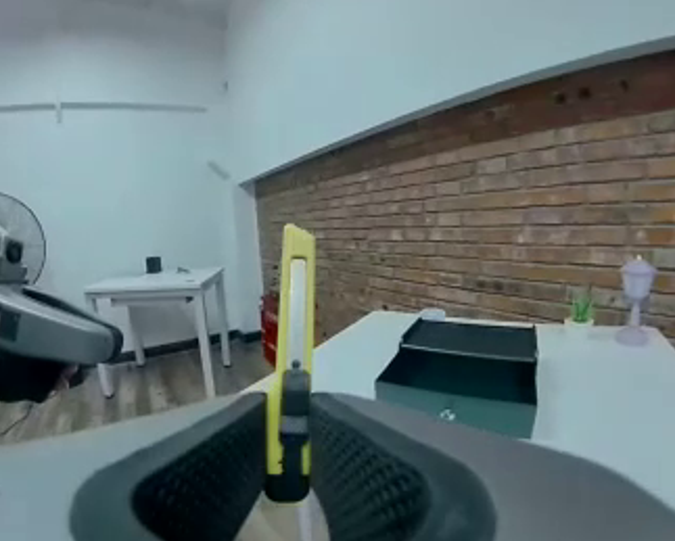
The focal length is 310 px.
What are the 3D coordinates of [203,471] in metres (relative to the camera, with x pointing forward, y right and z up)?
(0.073, -0.033, -0.054)

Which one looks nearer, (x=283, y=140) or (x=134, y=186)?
(x=283, y=140)

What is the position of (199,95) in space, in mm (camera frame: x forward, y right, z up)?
(2215, -1135, 1455)

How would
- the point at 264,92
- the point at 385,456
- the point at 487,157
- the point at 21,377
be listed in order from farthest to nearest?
the point at 264,92
the point at 487,157
the point at 21,377
the point at 385,456

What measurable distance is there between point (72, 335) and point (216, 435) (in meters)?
0.144

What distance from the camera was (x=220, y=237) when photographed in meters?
2.478

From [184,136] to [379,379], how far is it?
245.9cm

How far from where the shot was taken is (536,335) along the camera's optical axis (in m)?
0.548

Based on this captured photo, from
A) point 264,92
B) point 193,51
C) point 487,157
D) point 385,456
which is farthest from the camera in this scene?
point 193,51

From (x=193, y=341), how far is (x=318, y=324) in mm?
1129

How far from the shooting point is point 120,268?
2025 mm

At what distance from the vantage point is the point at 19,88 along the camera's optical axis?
1379mm

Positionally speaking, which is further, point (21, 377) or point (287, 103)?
point (287, 103)

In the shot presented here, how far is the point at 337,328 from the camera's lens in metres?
1.850

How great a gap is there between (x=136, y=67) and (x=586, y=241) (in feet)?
9.660

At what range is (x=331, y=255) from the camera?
5.916ft

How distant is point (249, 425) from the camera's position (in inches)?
3.94

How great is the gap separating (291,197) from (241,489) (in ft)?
6.769

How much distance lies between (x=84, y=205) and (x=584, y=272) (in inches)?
108.95

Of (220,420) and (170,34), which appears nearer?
(220,420)

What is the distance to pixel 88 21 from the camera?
61.26 inches

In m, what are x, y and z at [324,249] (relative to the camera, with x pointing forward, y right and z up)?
(1.835, -0.071, 0.120)

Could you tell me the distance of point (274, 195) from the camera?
2252mm
